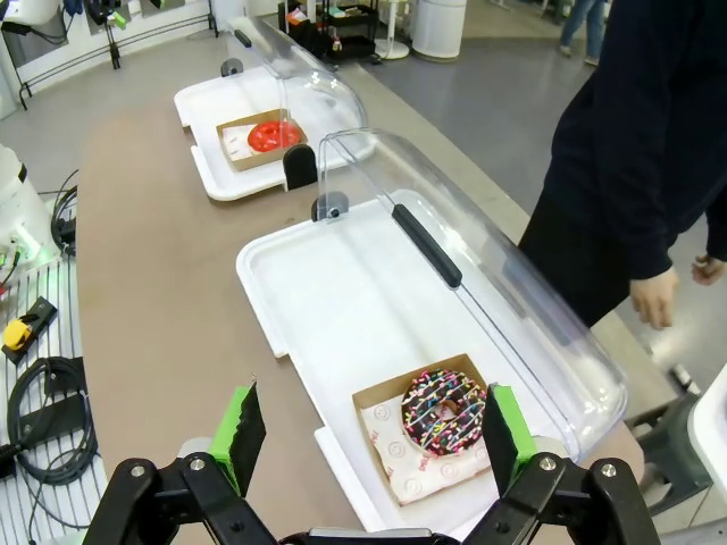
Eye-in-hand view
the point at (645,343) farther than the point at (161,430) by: 1.127 m
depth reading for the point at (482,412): 0.406 m
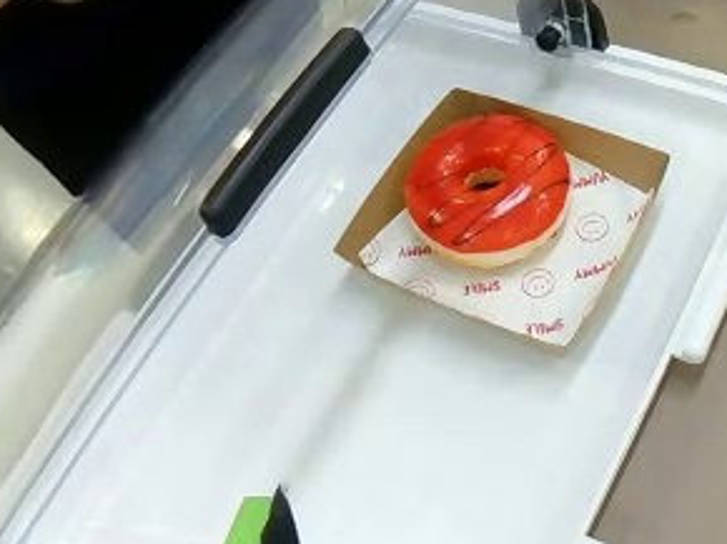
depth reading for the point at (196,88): 0.386 m
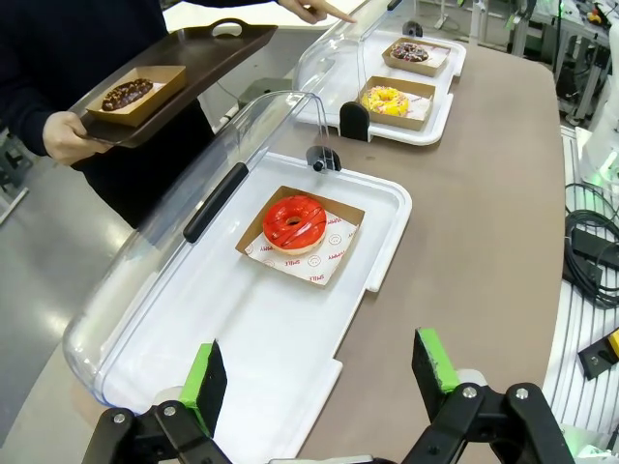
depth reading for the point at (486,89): 0.685 m
